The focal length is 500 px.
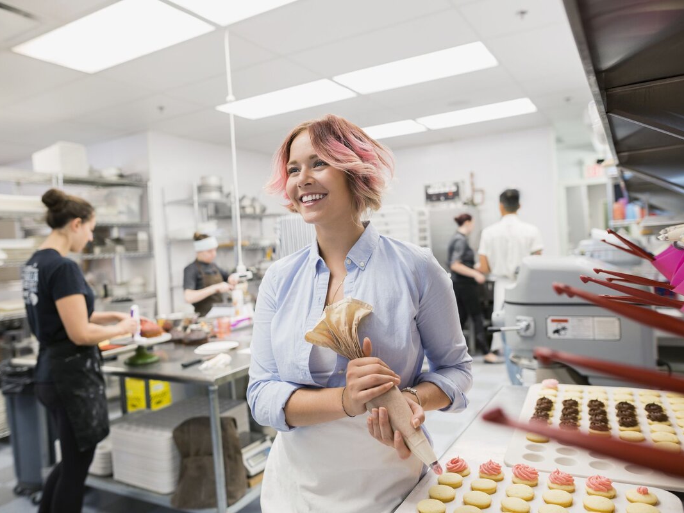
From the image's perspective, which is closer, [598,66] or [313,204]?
[598,66]

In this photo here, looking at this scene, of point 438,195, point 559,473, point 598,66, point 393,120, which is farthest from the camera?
point 438,195

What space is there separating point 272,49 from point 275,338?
3.01m

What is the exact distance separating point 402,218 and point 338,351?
291 cm

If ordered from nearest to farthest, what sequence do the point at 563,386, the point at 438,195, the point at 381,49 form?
the point at 563,386
the point at 381,49
the point at 438,195

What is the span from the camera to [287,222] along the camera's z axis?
3170 millimetres

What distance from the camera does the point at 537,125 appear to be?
270 inches

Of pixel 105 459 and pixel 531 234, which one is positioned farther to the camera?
pixel 531 234

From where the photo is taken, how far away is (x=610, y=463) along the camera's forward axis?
1.22 m

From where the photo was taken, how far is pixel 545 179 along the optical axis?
274 inches

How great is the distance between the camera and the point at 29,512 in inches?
113

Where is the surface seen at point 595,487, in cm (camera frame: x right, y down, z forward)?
(54, 49, 108)

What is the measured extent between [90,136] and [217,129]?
1.49 m

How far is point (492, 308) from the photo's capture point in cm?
633

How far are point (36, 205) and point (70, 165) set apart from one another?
71 cm

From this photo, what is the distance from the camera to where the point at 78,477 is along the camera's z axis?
233 centimetres

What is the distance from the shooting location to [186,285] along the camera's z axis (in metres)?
4.46

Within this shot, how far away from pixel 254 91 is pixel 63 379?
122 inches

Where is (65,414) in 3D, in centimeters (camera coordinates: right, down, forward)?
(-130, 74, 230)

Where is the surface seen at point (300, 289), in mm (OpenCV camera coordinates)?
(-103, 81, 1217)

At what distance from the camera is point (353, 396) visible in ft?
3.08

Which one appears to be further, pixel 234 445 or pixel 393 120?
pixel 393 120

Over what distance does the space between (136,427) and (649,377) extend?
2.98 m
